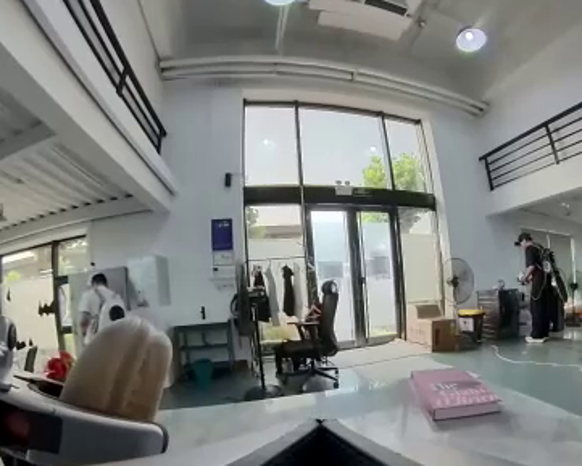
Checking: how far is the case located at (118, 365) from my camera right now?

roughly 0.13 meters

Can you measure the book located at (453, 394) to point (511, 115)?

roughly 5.82 meters

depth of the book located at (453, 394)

roughly 0.40 meters

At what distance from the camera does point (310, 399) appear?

roughly 0.55 meters

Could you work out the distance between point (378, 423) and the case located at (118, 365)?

roughly 0.51 meters

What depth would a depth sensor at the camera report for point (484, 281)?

roughly 3.61 meters

